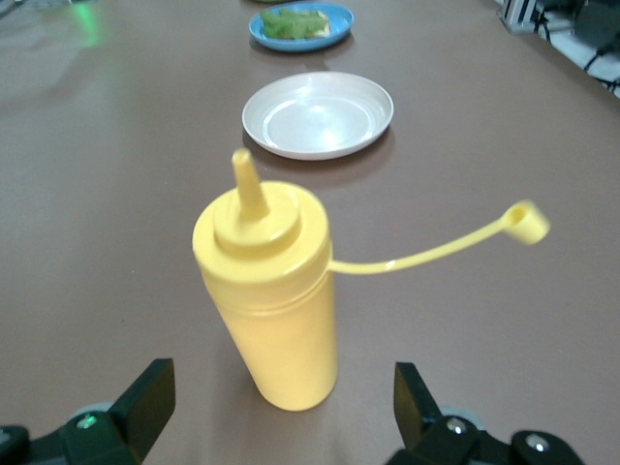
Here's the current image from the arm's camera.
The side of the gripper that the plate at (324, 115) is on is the right.
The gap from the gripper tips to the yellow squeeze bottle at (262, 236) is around 0.06 m.
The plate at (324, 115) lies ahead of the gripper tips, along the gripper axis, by 0.37 m.
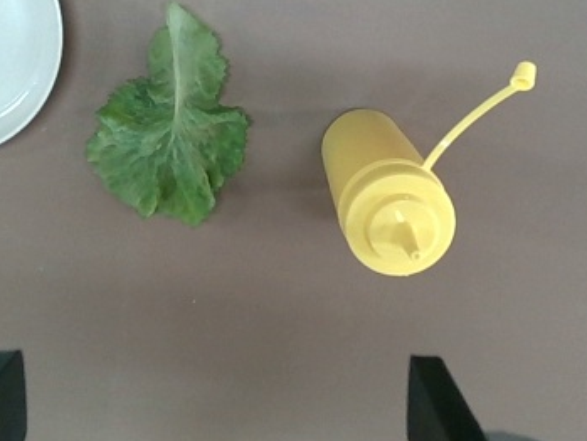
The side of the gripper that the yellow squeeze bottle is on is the right.
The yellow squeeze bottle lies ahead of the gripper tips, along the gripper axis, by 0.19 m.
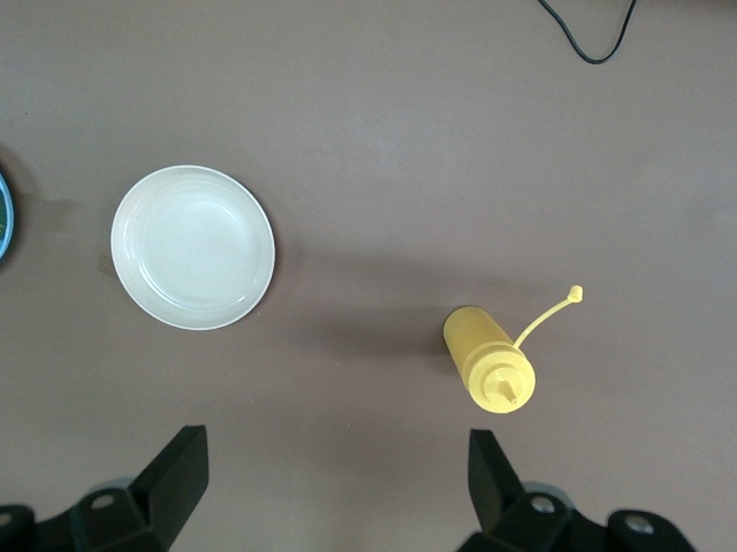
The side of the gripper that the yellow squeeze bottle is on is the right.
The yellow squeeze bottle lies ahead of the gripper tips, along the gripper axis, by 0.22 m.
